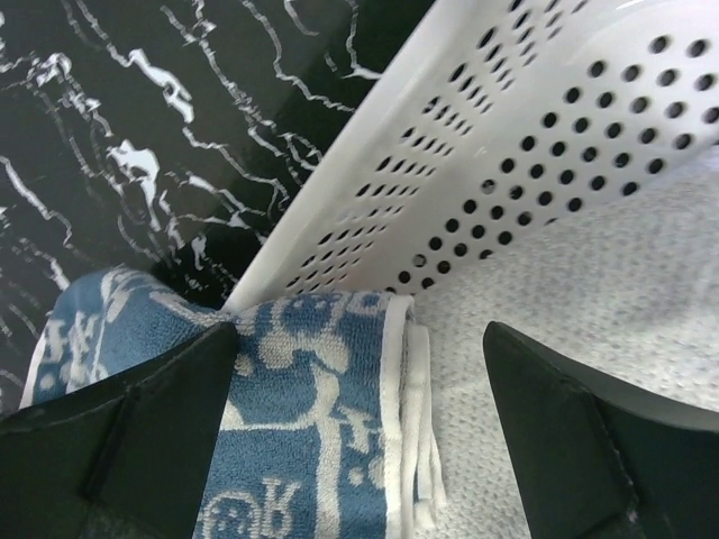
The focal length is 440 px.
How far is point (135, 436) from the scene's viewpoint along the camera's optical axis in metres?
0.08

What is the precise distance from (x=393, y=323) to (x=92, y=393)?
8.5cm

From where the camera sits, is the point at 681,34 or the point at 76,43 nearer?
the point at 681,34

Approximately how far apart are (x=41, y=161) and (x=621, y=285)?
349mm

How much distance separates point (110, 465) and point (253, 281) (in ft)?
0.28

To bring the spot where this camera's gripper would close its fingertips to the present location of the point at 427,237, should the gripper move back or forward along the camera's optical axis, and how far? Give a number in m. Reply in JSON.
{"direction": "forward", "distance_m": 0.062}

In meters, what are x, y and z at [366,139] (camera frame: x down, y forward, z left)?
(-0.038, 0.125, -0.001)

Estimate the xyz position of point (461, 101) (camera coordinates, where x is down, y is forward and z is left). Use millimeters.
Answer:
(-58, 148, -33)

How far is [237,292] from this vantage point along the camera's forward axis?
157 mm

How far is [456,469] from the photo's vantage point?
188 mm

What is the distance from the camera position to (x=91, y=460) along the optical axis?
7.1cm

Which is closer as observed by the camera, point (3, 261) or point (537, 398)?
point (537, 398)

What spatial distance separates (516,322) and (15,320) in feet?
1.31

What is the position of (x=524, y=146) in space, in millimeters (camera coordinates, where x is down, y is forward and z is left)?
(-55, 187, -68)

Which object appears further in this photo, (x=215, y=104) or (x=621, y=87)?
(x=215, y=104)

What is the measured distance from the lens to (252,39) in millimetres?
217

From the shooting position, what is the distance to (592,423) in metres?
0.08

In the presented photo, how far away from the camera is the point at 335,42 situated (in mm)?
204

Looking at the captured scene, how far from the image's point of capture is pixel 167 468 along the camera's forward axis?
98mm

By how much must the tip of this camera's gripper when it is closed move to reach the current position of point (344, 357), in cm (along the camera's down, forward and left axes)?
(0.8, -0.5, 0.5)

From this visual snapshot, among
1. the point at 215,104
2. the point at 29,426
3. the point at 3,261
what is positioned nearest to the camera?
the point at 29,426

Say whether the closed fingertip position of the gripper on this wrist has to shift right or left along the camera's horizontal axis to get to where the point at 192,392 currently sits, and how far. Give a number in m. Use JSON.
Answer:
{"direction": "left", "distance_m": 0.042}

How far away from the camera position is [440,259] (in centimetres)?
21.4

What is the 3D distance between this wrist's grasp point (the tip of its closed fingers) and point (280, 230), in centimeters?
4.3

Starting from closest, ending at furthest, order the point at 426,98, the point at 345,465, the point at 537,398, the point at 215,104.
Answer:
the point at 537,398 < the point at 426,98 < the point at 345,465 < the point at 215,104

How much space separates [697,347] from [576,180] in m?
0.08

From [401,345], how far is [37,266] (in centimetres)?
32.0
